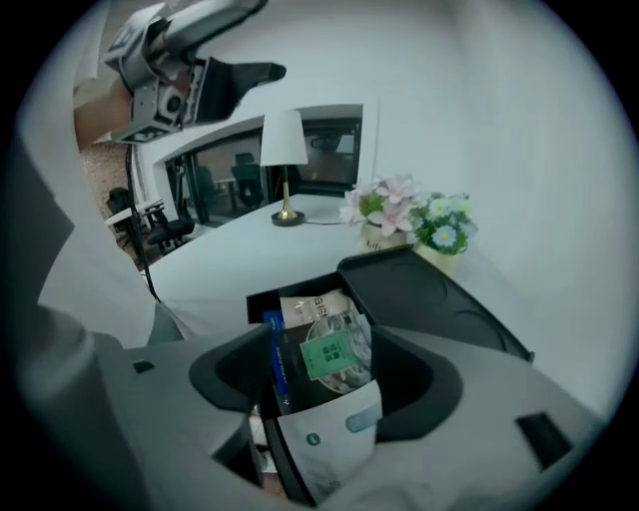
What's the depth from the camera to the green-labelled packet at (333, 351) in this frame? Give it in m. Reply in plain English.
The distance between the lens and the green-labelled packet at (333, 351) is 0.133 m.

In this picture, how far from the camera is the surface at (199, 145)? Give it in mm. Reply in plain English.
From where the picture was taken, the surface at (199, 145) is about 1394 mm away.

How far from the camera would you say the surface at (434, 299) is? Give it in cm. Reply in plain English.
The surface at (434, 299) is at a depth of 15.3 cm.

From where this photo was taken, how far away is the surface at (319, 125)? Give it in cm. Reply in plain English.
The surface at (319, 125) sits 102.2 cm from the camera.

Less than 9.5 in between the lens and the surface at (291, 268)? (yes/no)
No.

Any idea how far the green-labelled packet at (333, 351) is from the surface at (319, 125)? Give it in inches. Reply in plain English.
The estimated distance from the surface at (319, 125) to the green-labelled packet at (333, 351) is 57.2 in.

